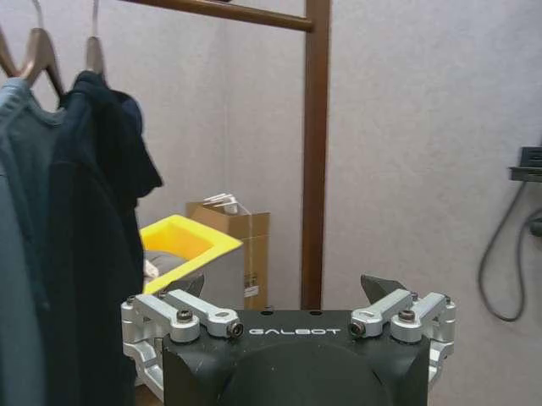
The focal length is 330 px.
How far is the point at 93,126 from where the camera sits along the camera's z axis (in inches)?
15.37

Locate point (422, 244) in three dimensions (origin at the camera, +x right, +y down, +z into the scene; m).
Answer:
(0.586, 0.147, 1.259)

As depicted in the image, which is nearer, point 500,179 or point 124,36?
point 500,179

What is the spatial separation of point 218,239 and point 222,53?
1441 millimetres

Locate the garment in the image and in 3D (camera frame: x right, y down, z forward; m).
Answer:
(93, 254), at (-0.191, 0.054, 0.362)

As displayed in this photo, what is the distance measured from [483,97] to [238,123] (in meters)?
1.426

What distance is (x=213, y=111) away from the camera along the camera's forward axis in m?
2.325

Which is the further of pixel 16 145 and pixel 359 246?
pixel 359 246

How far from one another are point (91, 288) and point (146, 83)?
6.495 ft

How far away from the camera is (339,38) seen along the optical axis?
136.8cm

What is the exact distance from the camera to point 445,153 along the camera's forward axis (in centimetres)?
116.9

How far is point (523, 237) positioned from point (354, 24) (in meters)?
0.988

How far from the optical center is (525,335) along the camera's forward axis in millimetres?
1086

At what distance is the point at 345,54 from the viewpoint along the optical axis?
1.360 m

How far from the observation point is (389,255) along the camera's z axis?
1.347 metres

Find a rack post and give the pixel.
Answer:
(314,153)

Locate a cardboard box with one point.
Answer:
(230,231)

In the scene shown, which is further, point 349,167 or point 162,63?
point 162,63

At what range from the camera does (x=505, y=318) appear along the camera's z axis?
1.114m

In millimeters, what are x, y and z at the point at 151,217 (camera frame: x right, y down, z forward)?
(-773, 83, 2197)
